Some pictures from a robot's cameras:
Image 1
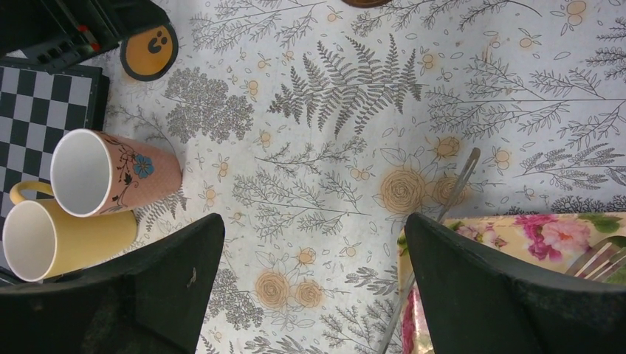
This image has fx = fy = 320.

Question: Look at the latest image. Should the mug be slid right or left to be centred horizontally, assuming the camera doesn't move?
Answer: Right.

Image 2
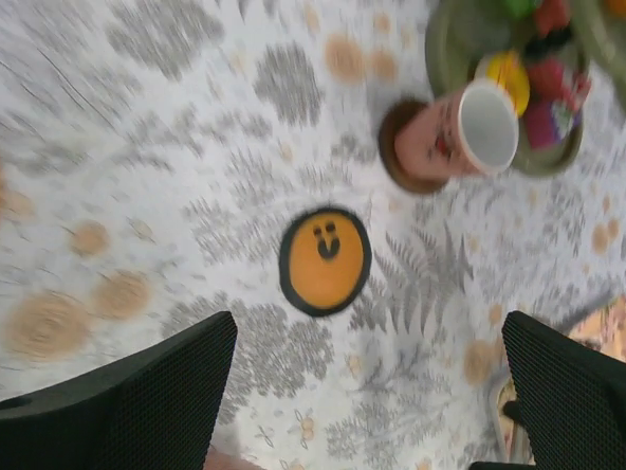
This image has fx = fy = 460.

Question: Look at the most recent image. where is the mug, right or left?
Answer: Right.

